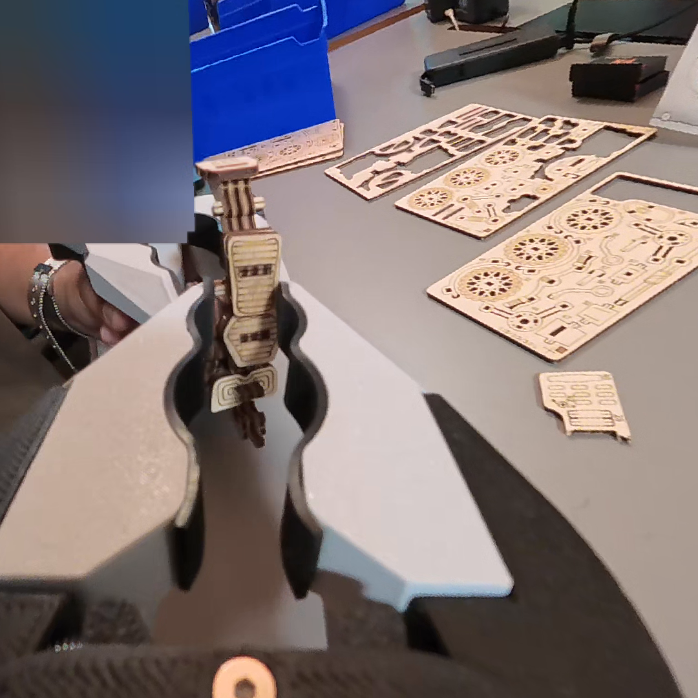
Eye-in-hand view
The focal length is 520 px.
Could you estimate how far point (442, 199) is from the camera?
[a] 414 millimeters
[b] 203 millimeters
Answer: [a] 414 millimeters
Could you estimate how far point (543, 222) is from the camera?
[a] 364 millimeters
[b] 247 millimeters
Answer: [a] 364 millimeters
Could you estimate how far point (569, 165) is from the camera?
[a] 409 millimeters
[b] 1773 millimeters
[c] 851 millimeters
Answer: [a] 409 millimeters
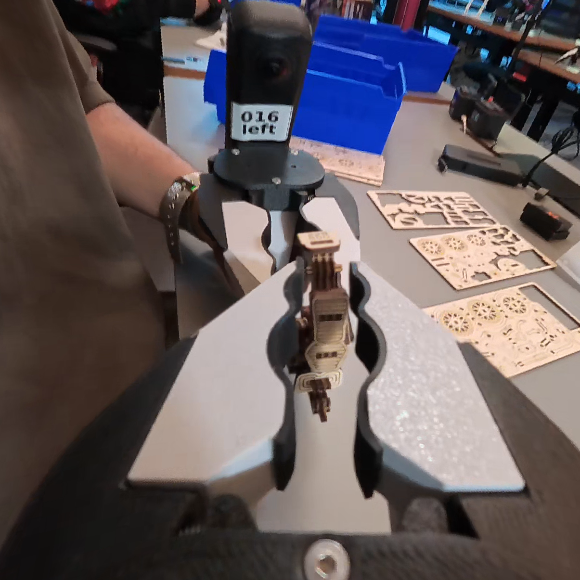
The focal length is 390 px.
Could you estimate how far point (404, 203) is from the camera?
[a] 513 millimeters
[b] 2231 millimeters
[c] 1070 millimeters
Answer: [a] 513 millimeters
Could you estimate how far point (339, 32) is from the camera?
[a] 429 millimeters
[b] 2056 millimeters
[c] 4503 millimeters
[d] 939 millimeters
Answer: [d] 939 millimeters
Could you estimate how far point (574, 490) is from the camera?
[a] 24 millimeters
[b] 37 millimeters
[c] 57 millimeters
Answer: [c] 57 millimeters
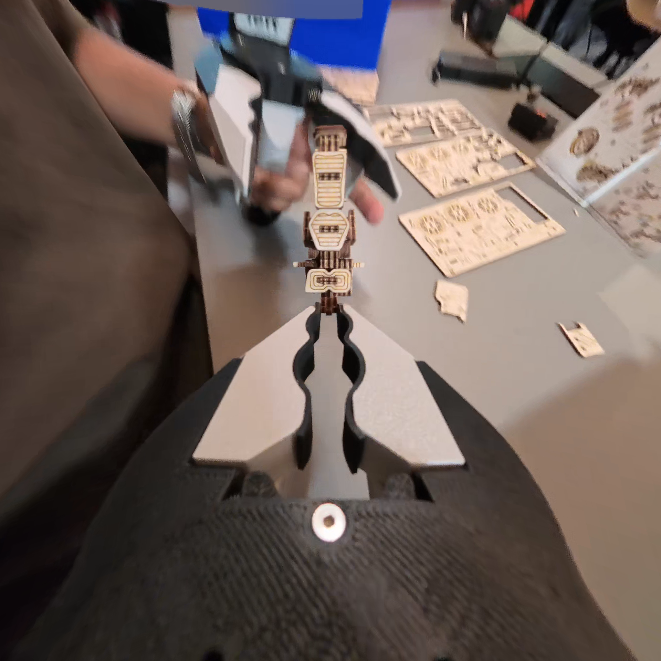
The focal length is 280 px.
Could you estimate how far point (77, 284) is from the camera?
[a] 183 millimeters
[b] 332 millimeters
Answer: [a] 183 millimeters
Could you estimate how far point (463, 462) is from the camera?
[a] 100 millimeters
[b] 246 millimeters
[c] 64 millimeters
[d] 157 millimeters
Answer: [c] 64 millimeters
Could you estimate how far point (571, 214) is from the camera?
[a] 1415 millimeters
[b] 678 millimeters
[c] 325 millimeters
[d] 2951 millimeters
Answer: [c] 325 millimeters
